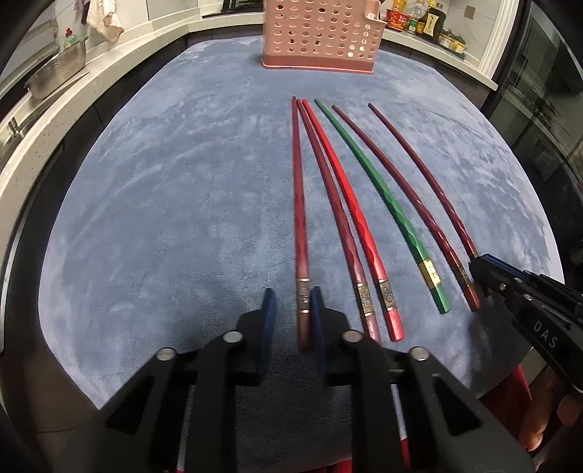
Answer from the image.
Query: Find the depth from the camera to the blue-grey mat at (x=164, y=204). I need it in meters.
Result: 0.146 m.
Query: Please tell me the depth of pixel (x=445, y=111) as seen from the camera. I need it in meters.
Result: 0.259 m.
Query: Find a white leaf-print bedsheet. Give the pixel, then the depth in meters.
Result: I don't see a white leaf-print bedsheet.
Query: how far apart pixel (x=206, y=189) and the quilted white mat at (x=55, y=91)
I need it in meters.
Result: I'd need a view that shows the quilted white mat, and this one doesn't.
